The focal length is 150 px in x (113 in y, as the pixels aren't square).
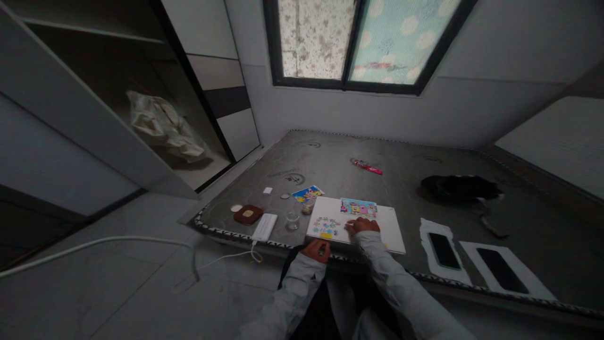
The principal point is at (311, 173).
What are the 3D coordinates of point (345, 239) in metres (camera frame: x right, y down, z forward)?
(0.122, 0.317, 0.525)

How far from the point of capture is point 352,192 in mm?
890

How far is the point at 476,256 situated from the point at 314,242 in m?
0.731

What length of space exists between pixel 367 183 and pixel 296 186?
48.0 cm

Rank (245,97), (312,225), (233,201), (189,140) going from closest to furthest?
(312,225) < (233,201) < (189,140) < (245,97)

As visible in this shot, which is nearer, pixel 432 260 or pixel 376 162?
pixel 432 260

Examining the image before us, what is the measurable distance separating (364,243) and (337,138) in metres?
1.354

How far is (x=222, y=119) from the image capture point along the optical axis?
4.006 ft

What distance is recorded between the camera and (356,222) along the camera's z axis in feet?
1.649

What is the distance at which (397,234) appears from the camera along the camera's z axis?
54.5cm

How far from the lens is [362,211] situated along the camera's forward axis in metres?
0.623

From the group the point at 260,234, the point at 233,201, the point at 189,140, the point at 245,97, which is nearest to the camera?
the point at 260,234

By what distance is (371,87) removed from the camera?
1.307 meters

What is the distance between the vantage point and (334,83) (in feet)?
4.370

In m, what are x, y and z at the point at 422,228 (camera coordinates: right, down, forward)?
(0.529, 0.356, 0.697)

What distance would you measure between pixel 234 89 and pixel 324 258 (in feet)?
5.401

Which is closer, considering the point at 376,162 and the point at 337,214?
the point at 337,214

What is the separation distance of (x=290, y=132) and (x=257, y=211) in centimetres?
117.8

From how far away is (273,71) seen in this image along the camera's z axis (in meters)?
1.329

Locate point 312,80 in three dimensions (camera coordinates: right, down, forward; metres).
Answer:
(0.006, -1.130, 1.367)

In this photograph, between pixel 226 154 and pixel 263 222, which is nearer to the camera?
pixel 263 222

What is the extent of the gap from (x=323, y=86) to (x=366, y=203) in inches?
56.74

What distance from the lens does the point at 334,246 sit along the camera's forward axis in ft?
1.928
